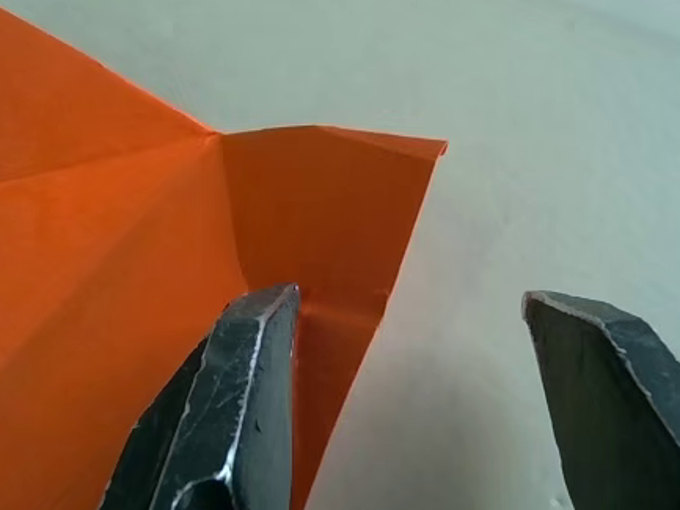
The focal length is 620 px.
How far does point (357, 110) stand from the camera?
157 millimetres

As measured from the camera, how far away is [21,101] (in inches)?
5.52

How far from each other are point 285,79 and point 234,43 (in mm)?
23

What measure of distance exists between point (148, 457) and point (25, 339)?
0.235 feet

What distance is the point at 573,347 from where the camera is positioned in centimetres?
8.2

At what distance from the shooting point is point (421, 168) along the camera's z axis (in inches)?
4.65

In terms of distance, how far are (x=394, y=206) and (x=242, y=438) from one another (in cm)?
6.3

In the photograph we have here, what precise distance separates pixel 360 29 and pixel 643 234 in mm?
97

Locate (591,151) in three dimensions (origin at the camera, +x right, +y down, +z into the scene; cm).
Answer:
(5.9, -2.4, 14.0)

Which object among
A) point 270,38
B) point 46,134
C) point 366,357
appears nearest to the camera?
point 366,357

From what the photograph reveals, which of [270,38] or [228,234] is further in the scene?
[270,38]

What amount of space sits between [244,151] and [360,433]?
62 millimetres

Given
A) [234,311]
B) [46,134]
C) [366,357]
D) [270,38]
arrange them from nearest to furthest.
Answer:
[234,311]
[366,357]
[46,134]
[270,38]

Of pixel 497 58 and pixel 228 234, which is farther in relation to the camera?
pixel 497 58

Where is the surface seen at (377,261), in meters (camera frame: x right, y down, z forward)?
(0.007, 0.001, 0.118)

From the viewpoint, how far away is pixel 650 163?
136mm

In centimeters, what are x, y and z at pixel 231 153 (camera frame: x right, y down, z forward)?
(-2.3, -2.2, 13.3)

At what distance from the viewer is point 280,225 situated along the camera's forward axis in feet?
0.400

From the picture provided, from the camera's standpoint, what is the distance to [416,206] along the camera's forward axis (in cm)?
11.9

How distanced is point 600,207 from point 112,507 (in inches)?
4.41

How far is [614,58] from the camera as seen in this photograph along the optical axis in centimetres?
15.5

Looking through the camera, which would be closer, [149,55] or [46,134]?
[46,134]

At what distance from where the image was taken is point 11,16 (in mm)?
139
